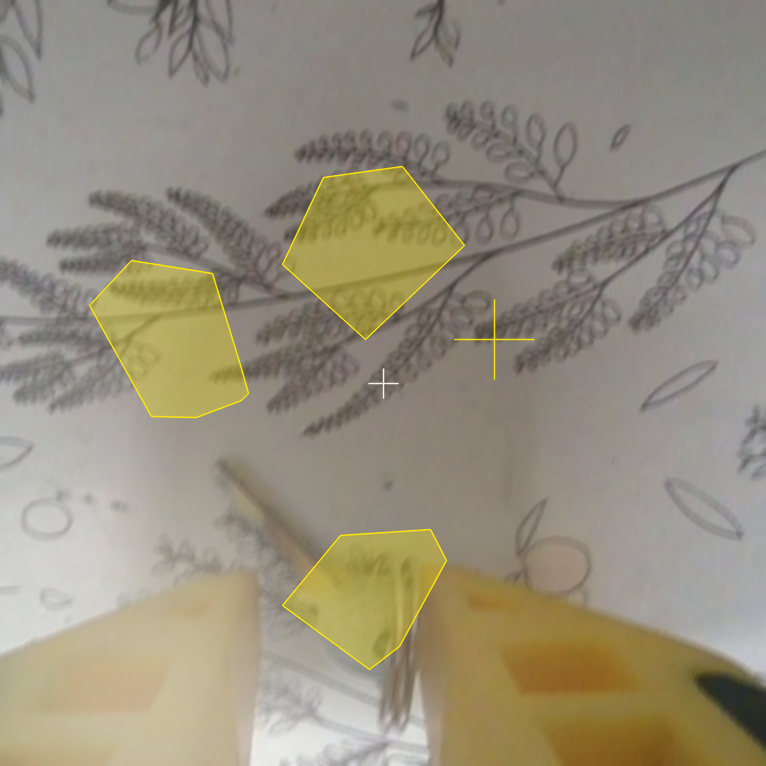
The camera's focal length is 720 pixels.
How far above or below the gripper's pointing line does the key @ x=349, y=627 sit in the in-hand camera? 0.7 centimeters down in the wrist view.
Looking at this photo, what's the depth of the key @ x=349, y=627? Approximately 9.9 centimeters.
